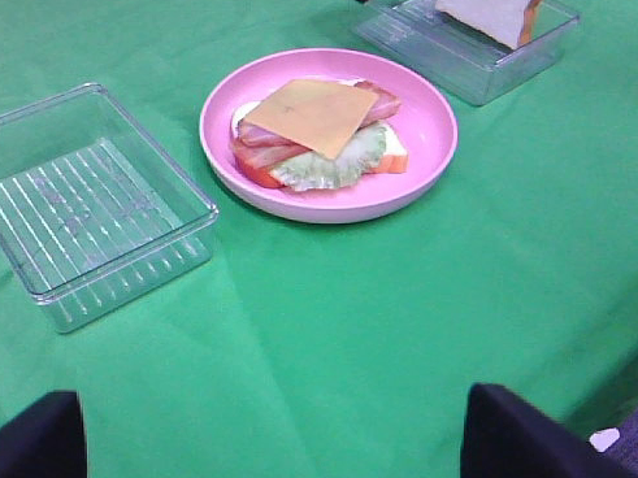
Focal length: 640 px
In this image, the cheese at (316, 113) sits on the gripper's right.
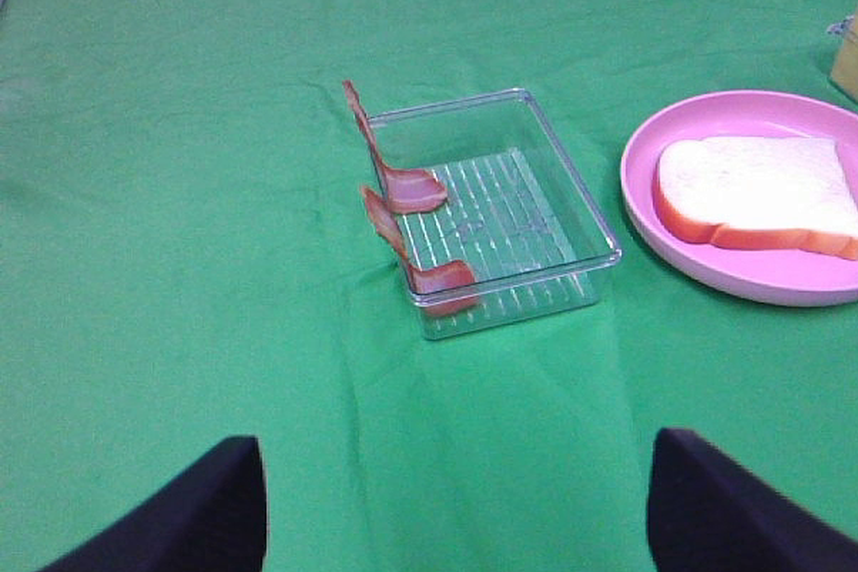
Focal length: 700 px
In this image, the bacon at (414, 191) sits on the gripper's left.
